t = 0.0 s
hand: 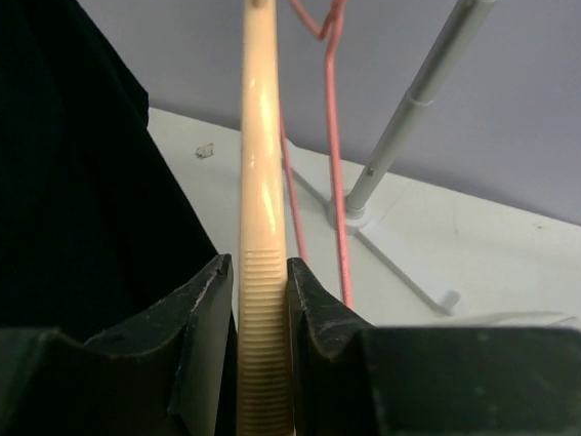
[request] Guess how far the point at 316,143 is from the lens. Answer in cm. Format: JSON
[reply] {"estimate_cm": 61.4}
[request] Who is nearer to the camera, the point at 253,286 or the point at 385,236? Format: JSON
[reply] {"estimate": "point at 253,286"}
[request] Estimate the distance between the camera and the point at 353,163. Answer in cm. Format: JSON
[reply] {"estimate_cm": 61.3}
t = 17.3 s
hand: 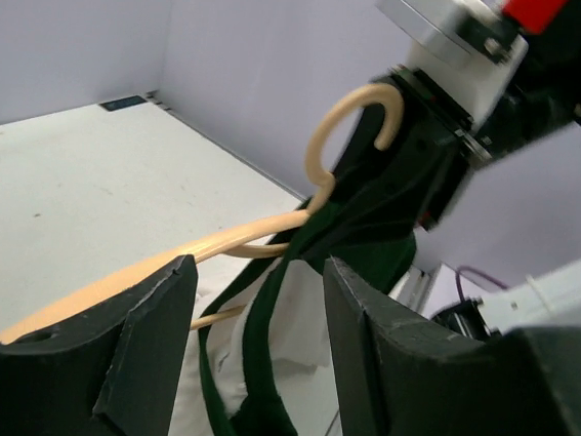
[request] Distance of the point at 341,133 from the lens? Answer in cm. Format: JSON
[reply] {"estimate_cm": 79.4}
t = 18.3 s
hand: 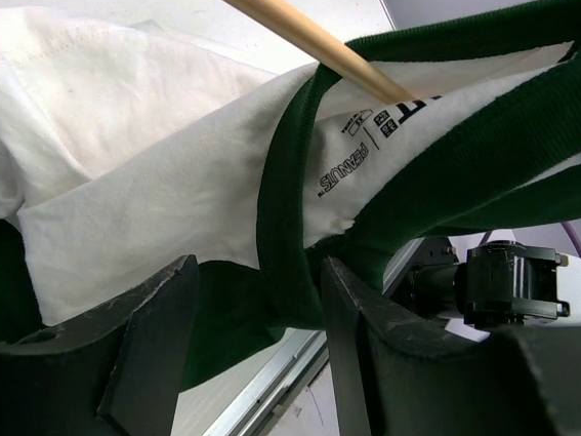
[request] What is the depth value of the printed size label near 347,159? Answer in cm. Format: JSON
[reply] {"estimate_cm": 14.9}
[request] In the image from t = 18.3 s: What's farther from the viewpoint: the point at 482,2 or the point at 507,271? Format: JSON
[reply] {"estimate": "point at 482,2"}
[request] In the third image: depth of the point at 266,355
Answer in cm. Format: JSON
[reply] {"estimate_cm": 34.6}
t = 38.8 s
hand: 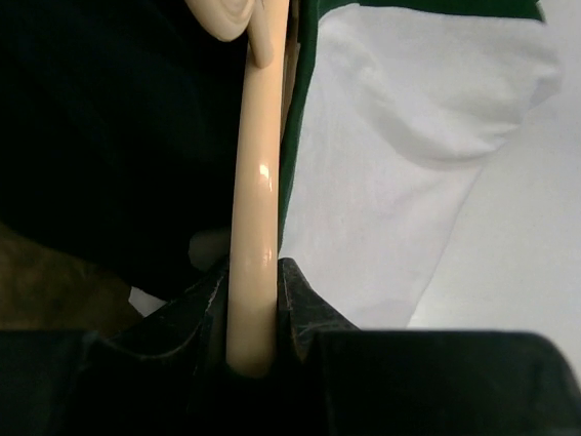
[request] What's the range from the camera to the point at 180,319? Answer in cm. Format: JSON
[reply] {"estimate_cm": 8.6}
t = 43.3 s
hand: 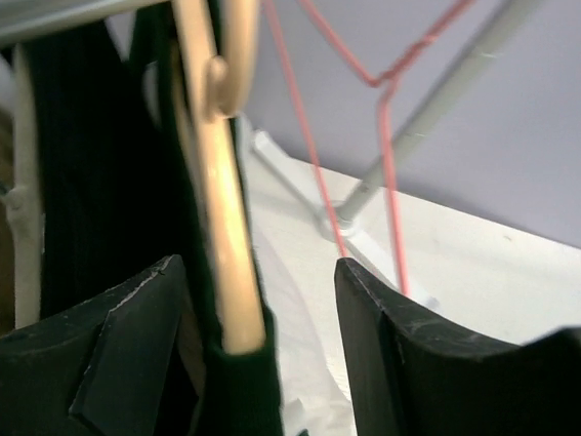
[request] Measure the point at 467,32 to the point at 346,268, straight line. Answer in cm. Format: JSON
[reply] {"estimate_cm": 38.6}
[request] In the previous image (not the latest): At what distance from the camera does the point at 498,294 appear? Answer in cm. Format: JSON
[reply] {"estimate_cm": 40.7}
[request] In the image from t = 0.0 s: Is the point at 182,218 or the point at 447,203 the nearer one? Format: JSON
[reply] {"estimate": "point at 182,218"}
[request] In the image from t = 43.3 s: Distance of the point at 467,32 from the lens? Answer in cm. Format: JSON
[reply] {"estimate_cm": 41.5}
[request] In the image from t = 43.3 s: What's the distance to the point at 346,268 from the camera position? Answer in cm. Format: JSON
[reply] {"estimate_cm": 13.2}
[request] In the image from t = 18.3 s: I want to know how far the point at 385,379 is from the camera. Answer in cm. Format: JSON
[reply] {"estimate_cm": 6.2}
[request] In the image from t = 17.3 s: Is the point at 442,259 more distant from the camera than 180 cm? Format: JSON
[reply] {"estimate": false}
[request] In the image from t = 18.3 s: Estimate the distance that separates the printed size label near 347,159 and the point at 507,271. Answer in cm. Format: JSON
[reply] {"estimate_cm": 30.8}
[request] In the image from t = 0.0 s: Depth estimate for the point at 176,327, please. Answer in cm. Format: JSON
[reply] {"estimate_cm": 8.0}
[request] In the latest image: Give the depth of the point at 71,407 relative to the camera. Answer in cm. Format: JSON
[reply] {"estimate_cm": 7.0}
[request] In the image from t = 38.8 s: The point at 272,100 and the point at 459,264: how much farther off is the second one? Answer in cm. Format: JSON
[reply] {"estimate_cm": 28.2}
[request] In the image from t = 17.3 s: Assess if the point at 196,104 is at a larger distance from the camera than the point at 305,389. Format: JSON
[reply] {"estimate": true}
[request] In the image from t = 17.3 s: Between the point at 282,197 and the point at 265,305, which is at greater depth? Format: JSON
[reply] {"estimate": "point at 282,197"}
